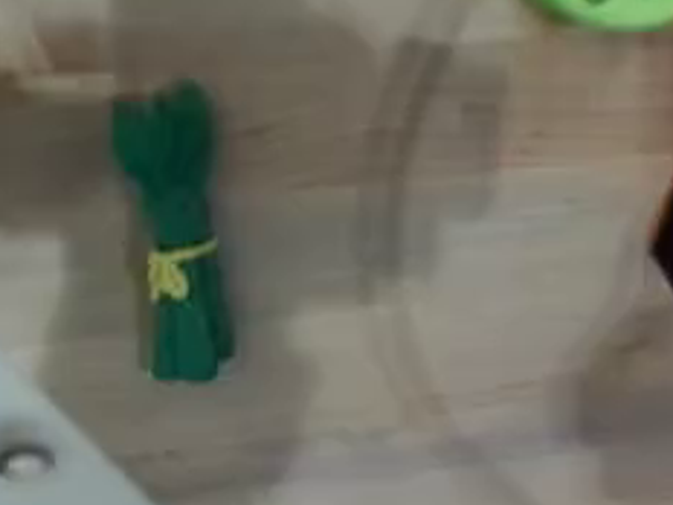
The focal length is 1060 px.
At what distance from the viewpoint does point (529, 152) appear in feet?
1.303

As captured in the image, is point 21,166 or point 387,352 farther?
point 387,352

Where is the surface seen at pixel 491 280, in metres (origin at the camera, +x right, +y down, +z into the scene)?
(0.055, 0.010, 0.401)

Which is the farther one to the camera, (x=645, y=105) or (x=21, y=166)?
(x=645, y=105)

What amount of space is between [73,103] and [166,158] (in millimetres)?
39

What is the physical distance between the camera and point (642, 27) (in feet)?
1.259

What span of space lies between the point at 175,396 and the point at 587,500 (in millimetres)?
165

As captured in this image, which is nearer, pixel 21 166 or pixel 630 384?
pixel 21 166

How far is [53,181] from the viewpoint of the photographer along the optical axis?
1.146 ft

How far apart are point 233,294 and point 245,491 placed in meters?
0.073

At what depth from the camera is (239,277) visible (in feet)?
1.224

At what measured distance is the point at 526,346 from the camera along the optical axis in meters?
0.409

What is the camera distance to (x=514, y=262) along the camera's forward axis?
402 millimetres

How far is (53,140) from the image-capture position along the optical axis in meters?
0.347

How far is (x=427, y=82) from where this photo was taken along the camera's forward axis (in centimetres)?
38.2

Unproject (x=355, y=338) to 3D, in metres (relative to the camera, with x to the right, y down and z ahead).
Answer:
(0.006, 0.031, 0.389)

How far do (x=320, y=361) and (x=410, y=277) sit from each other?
0.045 metres

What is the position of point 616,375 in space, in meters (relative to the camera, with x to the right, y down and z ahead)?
(0.103, 0.046, 0.421)

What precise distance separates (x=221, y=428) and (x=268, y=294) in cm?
5.1

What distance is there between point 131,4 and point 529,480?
0.230m

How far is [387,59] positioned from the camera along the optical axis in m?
0.376
